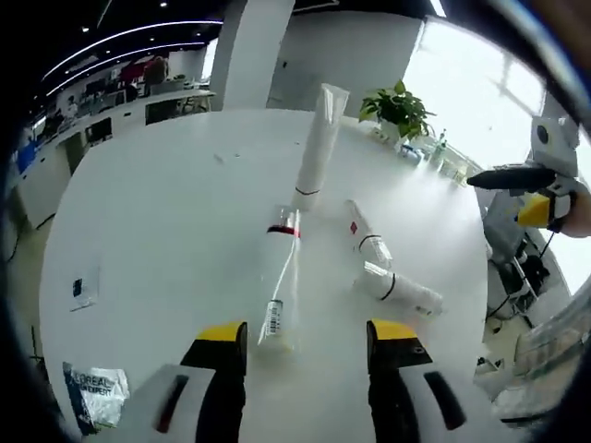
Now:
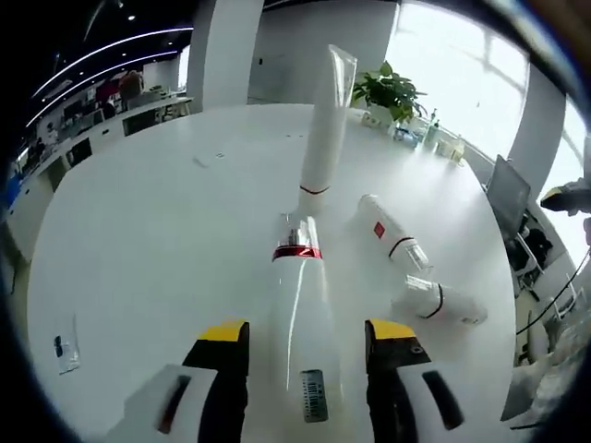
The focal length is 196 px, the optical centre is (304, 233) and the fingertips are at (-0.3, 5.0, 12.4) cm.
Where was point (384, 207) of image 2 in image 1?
[362, 210]
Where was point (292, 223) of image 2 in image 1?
[284, 214]
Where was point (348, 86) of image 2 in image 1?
[337, 115]
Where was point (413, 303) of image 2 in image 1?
[368, 285]
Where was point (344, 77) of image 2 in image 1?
[333, 108]
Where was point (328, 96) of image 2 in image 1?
[321, 119]
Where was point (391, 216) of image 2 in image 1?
[364, 217]
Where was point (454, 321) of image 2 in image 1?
[408, 308]
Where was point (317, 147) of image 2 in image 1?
[309, 158]
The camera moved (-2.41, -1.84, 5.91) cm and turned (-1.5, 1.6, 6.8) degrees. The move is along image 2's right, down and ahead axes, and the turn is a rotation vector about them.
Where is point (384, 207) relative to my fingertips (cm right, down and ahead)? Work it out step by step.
Same point in image 1: (362, 210)
Lens distortion: too large to triangulate
Depth by eye ≈ 22.2 cm
Right of the camera ≈ 9.8 cm
Down from the camera ≈ -3.2 cm
From the fingertips = (right, down, depth) - fingertips = (9.8, -3.2, 22.2) - (-0.3, 5.0, 12.4) = (10.1, -8.2, 9.8) cm
Between the fingers? no
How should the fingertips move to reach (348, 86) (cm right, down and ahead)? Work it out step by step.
Same point in image 1: (337, 115)
Lens distortion: too large to triangulate
Depth by eye ≈ 14.2 cm
Right of the camera ≈ 4.2 cm
Down from the camera ≈ -13.9 cm
From the fingertips = (right, down, depth) - fingertips = (4.2, -13.9, 14.2) - (-0.3, 5.0, 12.4) = (4.5, -18.9, 1.8) cm
Between the fingers? no
